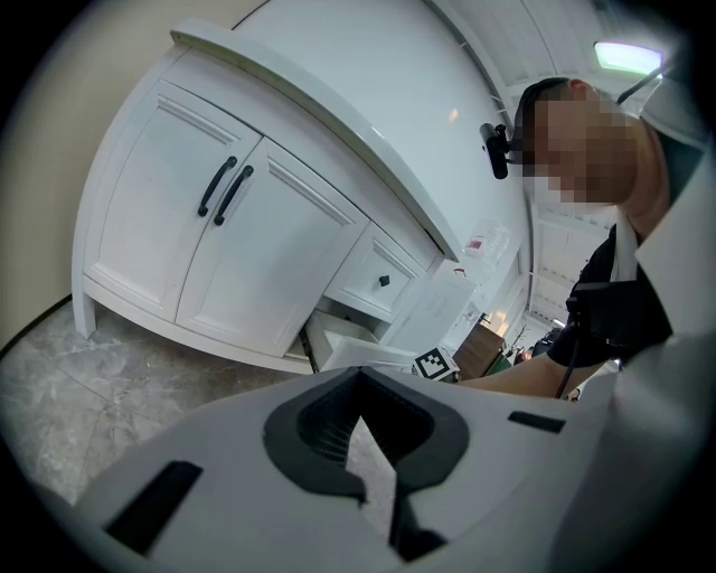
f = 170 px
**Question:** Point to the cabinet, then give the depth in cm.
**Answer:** 214,236, 26.4 centimetres

